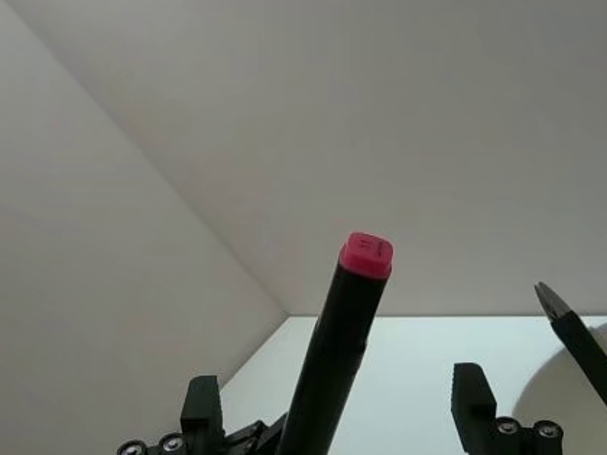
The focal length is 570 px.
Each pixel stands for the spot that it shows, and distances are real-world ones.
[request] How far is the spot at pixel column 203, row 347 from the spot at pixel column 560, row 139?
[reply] 62.1 centimetres
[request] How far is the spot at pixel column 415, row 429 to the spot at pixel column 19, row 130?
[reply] 60.8 centimetres
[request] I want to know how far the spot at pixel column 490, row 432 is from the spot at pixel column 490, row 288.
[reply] 36.5 centimetres
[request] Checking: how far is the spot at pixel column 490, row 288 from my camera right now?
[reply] 49.3 centimetres
